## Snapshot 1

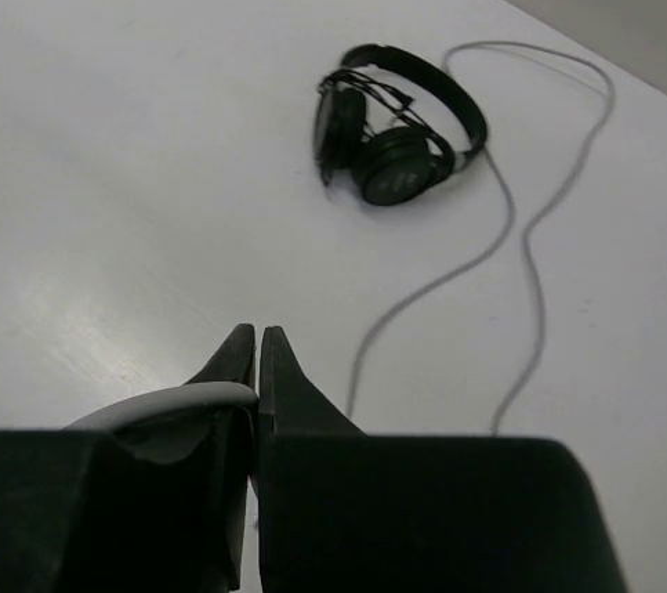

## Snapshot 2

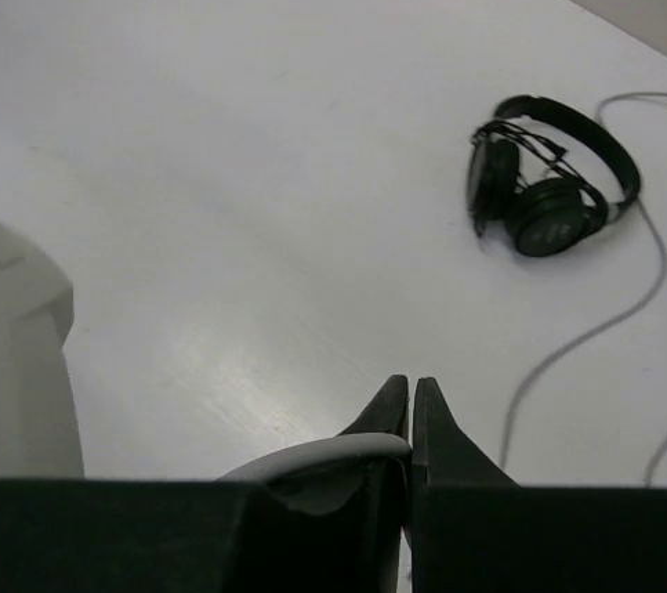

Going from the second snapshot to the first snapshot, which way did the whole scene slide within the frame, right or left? left
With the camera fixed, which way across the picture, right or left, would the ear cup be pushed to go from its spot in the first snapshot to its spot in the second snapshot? right
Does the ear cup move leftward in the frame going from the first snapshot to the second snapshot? no
